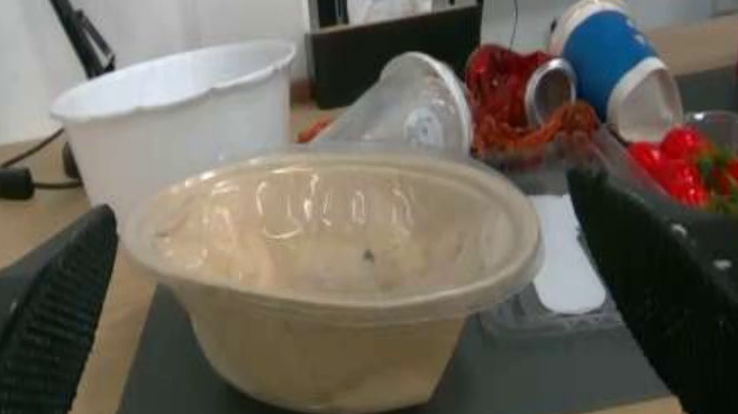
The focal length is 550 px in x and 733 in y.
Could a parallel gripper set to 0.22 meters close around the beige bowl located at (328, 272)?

yes

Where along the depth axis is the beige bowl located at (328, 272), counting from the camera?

30.5 centimeters, roughly.

